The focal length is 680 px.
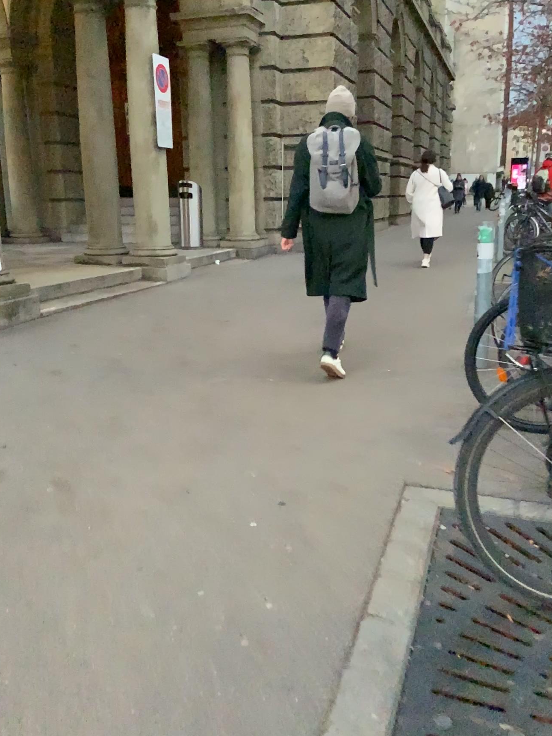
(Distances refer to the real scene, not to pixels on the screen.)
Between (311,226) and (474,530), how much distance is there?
265 centimetres

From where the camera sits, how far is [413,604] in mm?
2030

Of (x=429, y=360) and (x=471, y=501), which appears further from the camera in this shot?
(x=429, y=360)

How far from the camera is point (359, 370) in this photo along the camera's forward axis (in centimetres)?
435

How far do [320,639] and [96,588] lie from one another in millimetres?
708

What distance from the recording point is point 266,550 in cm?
230

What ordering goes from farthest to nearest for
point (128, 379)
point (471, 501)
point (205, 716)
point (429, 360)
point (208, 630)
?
point (429, 360) > point (128, 379) > point (471, 501) > point (208, 630) > point (205, 716)

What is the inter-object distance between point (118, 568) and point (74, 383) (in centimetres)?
209

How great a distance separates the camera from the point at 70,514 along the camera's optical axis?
2528 millimetres

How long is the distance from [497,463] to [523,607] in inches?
38.9

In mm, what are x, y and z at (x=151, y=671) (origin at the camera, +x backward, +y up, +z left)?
(-1747, -764, 315)

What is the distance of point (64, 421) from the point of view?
3461 millimetres

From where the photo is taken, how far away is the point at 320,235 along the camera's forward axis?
4.28m

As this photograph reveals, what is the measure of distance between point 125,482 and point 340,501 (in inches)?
34.4

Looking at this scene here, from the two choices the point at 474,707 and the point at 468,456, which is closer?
the point at 474,707

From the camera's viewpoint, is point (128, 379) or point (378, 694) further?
point (128, 379)

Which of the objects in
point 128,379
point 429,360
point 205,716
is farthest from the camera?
point 429,360

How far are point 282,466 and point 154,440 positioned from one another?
666mm

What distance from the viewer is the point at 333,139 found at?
4.11 metres

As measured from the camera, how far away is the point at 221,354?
4.69 metres

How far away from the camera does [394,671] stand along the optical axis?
1.76 m

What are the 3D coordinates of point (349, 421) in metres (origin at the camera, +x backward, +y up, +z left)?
(-3.48, -0.27, -0.38)

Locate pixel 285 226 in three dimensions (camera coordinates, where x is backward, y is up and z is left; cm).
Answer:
(-452, 95, -6)
